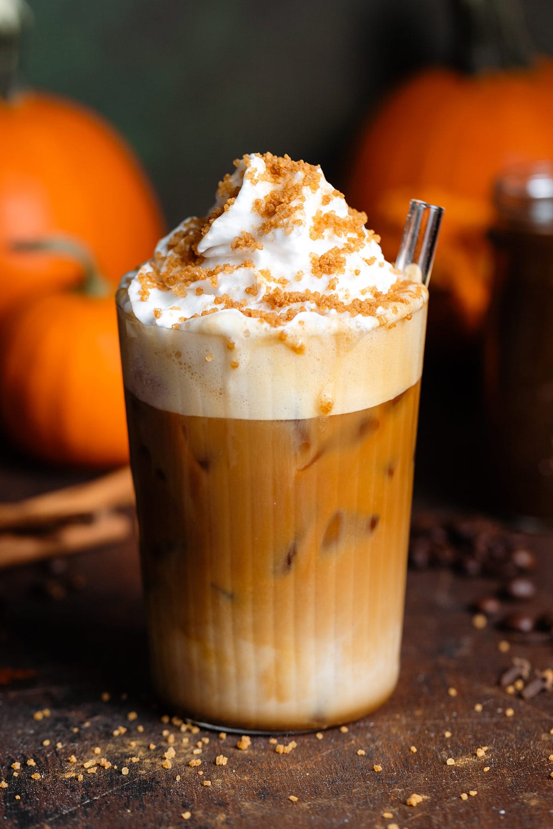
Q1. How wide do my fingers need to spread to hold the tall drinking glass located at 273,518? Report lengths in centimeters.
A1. ~7.8 cm

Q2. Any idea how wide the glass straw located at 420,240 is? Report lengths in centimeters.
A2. ~1.0 cm

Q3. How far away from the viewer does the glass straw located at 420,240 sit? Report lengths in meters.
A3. ~0.445 m

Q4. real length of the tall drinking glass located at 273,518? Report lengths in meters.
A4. ~0.114 m

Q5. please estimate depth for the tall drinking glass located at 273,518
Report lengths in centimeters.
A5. ~42.9 cm

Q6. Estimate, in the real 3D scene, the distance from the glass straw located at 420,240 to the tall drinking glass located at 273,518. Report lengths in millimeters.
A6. ~94 mm

